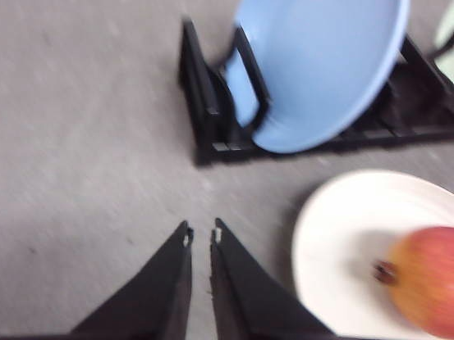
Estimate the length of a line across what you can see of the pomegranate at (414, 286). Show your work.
Physical size ≈ 6.5 cm
Opposite edges: (414, 231), (414, 324)
Size in pixels = 324 - 231 = 93 px
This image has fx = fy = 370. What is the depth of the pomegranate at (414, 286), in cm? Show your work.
Depth = focal length × physical size / size in pixels = 370 × 6.5 / 93 = 25.9 cm
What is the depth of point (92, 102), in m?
0.388
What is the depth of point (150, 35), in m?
0.468
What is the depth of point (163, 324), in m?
0.071
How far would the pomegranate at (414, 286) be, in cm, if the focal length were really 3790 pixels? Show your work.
Depth = focal length × physical size / size in pixels = 3790 × 6.5 / 93 = 264.9 cm
